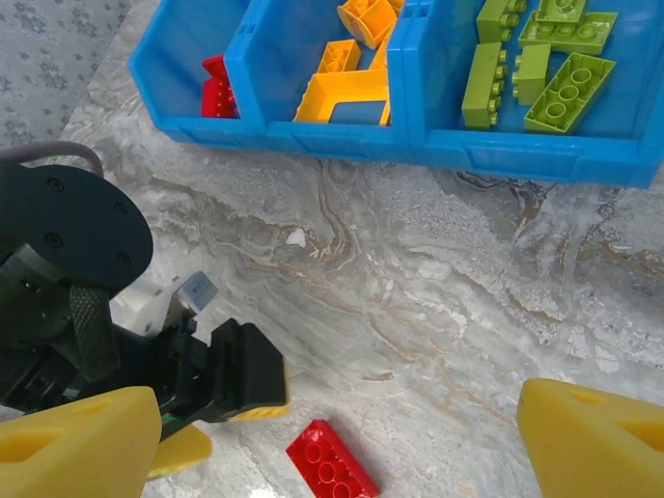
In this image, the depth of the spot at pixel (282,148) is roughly 39.3 cm.
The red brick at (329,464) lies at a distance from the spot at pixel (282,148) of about 27.6 cm.
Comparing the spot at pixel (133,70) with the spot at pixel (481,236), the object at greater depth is the spot at pixel (133,70).
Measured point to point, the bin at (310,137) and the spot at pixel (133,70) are 21.5 cm apart.
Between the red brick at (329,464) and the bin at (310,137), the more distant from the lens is the bin.
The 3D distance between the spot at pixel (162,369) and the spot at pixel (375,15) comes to 36.4 cm.
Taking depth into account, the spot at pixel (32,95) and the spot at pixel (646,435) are 86.8 cm apart.
